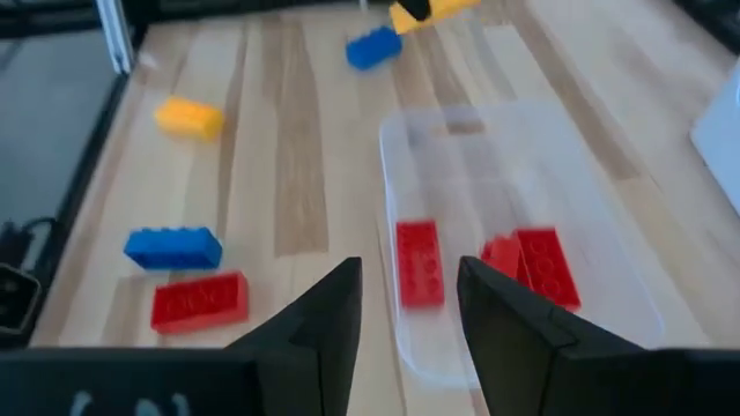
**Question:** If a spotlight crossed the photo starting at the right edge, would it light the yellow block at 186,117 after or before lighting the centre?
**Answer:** after

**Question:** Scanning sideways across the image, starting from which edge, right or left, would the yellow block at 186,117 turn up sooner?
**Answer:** left

